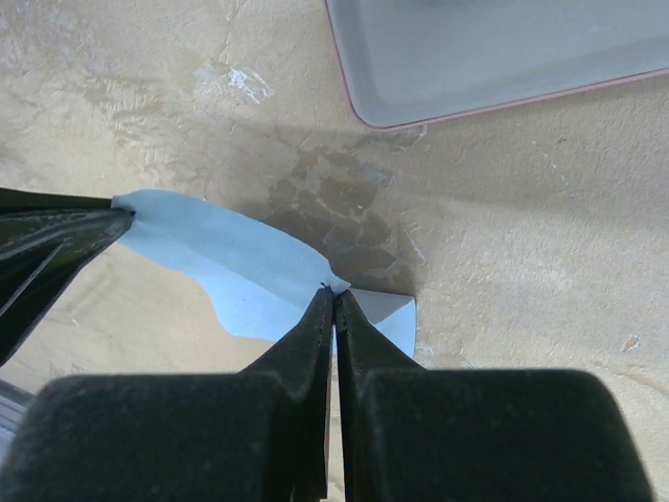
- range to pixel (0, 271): 13.6 centimetres.
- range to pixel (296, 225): 21.9 centimetres.
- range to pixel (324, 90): 18.2 centimetres.
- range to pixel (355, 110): 16.7 centimetres.
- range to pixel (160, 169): 24.1 centimetres.
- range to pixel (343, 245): 21.3 centimetres.
